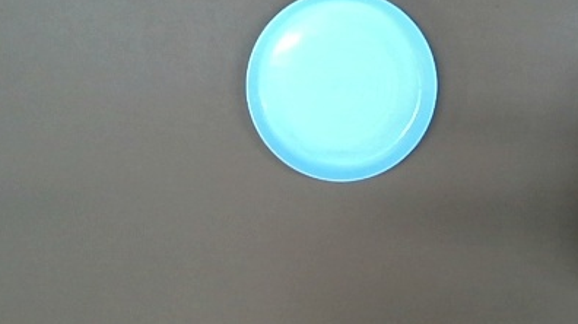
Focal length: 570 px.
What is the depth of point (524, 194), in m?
0.589
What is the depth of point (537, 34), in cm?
56.1
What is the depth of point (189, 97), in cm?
57.2
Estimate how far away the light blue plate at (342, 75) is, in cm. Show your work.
Physical size ≈ 18.6 cm
Edge pixels: (247, 86), (437, 86)
Size in pixels = 437 - 247 = 190 px
Depth = focal length · physical size / size in pixels = 570 · 18.6 / 190 = 55.8 cm
